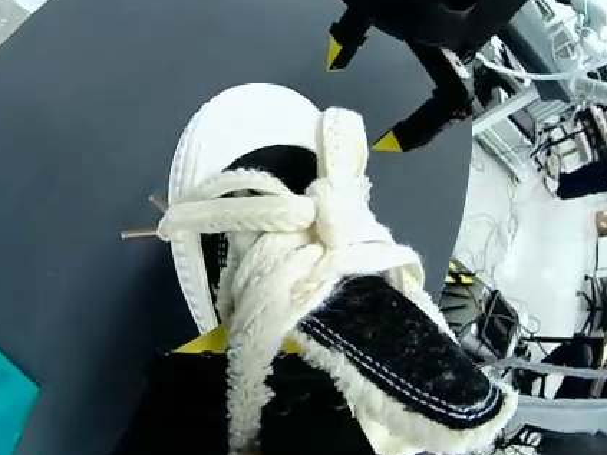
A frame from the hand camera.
Question: How far from the camera would you say the spot at pixel (375, 164) is (meters)?
Answer: Looks like 0.341 meters.

Question: Identify the one closer to the camera: the spot at pixel (26, 381) or the spot at pixel (432, 170).
Answer: The spot at pixel (26, 381) is nearer the lens.

Question: Range to the spot at pixel (498, 118) (meters)?
Answer: Somewhere near 1.266 meters.

Question: If I'm looking through this camera, how far away is the spot at pixel (108, 164) (meters)?
Answer: Around 0.246 meters.

Question: Tell me the distance from the camera to the spot at pixel (111, 294). I need it in meters.
Answer: The camera is 0.230 meters from the spot at pixel (111, 294).

